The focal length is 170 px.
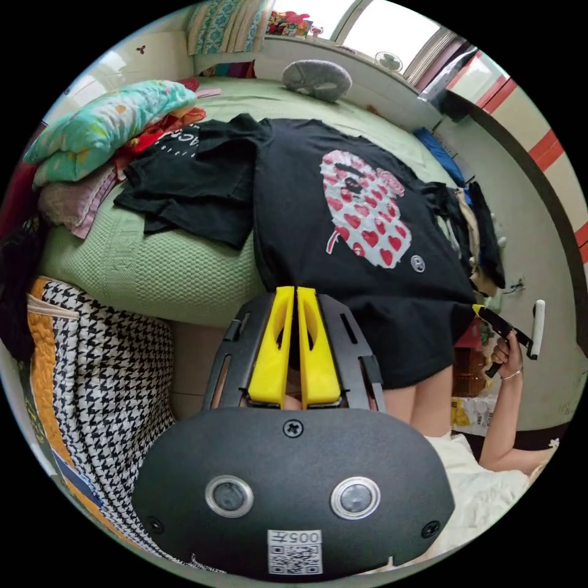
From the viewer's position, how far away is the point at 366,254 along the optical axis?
1.031 ft

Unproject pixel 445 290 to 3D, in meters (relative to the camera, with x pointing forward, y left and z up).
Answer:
(0.353, -0.396, 0.020)

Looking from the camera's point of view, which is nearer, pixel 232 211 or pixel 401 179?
pixel 232 211

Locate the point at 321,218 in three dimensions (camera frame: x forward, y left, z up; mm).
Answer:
(304, -48, 150)

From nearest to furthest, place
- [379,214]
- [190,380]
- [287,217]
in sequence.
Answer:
[287,217] → [379,214] → [190,380]

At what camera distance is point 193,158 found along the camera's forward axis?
0.25 meters

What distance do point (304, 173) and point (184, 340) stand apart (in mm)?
703

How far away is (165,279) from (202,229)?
10.0 centimetres

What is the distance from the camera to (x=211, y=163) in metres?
0.26

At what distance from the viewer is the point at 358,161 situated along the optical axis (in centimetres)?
39.1

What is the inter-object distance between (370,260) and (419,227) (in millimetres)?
245

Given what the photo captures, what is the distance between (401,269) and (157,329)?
0.70m

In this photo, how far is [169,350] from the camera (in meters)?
0.50

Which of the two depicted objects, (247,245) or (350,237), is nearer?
(247,245)

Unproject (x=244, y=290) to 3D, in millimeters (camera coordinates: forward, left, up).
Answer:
(262, 80, 12)

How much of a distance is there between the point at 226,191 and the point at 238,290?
0.18 meters

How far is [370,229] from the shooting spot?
0.33 meters

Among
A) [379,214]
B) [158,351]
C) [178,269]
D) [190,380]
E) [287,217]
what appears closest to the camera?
[178,269]

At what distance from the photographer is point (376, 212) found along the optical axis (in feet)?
1.15

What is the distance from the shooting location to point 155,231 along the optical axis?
8.75 inches

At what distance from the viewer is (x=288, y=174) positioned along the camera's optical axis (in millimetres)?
292

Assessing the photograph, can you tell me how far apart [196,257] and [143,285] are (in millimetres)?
105

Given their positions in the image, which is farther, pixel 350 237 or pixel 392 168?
pixel 392 168
